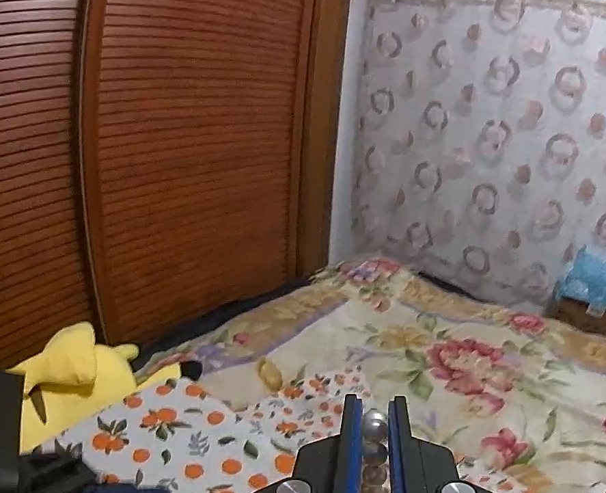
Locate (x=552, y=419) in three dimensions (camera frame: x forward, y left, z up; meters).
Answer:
(0.786, -0.569, -0.391)

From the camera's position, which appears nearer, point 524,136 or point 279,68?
point 279,68

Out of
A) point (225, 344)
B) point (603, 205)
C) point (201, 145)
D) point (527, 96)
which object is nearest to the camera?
point (225, 344)

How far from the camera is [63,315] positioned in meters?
0.890

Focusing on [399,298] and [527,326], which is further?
[399,298]

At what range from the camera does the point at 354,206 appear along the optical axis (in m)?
2.417

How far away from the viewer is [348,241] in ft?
8.184

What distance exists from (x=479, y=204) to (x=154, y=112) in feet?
5.181

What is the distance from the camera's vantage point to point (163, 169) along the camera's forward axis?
100.2cm

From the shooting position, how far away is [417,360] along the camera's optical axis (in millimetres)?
1047

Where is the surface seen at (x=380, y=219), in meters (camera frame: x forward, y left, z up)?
(2.323, -0.426, 0.155)

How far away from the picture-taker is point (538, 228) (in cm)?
176.8

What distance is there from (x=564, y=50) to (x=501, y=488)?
181.4 centimetres

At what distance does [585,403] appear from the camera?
82.8cm

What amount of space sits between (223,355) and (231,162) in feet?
1.755

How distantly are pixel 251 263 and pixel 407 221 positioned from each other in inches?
45.63

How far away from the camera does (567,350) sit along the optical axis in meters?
1.045

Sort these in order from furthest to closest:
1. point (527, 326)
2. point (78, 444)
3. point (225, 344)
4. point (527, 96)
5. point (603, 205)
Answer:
point (527, 96) > point (603, 205) > point (527, 326) > point (225, 344) > point (78, 444)

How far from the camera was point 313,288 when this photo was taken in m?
1.354

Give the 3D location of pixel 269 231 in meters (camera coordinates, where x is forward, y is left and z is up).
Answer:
(1.364, 0.109, 0.049)

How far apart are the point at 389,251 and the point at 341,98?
900 mm

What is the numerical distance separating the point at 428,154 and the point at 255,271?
1186 mm
